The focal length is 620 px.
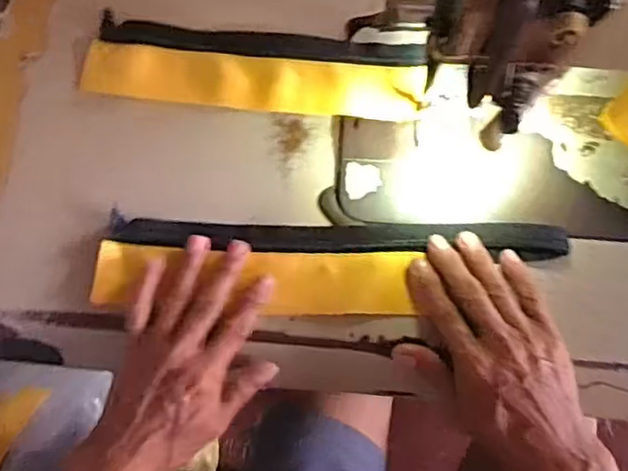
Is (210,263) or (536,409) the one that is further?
(210,263)

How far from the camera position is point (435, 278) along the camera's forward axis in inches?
17.75

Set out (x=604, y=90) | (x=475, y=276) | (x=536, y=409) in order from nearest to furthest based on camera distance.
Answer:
(x=536, y=409), (x=475, y=276), (x=604, y=90)

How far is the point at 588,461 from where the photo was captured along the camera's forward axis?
1.309 feet

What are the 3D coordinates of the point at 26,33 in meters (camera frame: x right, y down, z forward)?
(-0.246, -0.173, 0.527)

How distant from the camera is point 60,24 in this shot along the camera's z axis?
1.750ft

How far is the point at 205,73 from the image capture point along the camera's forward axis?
20.11 inches

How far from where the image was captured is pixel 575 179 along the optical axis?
0.487m

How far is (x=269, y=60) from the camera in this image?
514 millimetres

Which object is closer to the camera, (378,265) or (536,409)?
(536,409)

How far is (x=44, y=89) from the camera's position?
513mm

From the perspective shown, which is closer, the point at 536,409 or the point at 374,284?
the point at 536,409

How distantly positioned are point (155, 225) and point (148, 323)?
7.9 centimetres

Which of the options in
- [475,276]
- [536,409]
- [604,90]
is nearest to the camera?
[536,409]

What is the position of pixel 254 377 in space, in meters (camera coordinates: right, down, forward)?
(-0.043, 0.102, 0.445)

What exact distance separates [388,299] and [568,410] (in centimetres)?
14.1

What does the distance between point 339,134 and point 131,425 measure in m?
0.268

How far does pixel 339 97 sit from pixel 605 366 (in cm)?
28.8

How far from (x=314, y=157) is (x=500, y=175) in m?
0.148

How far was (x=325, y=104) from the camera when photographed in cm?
50.4

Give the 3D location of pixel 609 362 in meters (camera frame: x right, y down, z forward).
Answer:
(0.215, 0.092, 0.448)

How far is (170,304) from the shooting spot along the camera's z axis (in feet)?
1.461

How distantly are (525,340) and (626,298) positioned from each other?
0.328 feet
